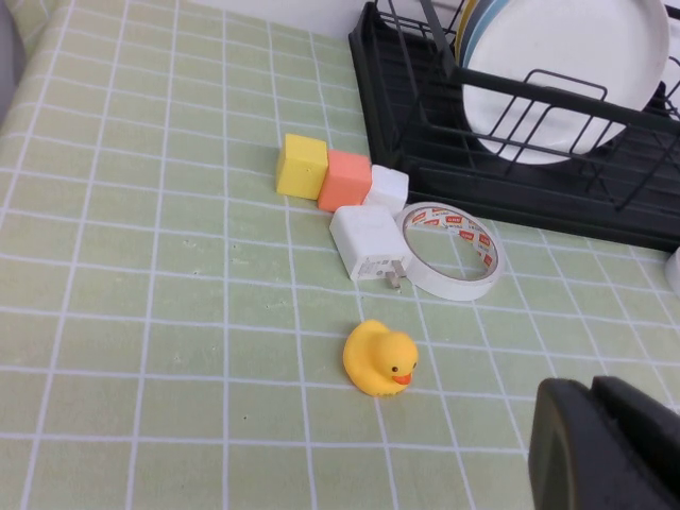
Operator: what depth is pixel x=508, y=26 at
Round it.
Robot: 59 centimetres
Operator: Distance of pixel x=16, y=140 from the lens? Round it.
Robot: 47 centimetres
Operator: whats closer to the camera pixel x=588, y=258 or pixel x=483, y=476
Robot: pixel x=483, y=476
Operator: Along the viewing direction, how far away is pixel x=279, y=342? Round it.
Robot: 42 centimetres
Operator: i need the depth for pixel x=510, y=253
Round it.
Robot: 55 centimetres
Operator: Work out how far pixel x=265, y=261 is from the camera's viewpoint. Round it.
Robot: 46 centimetres
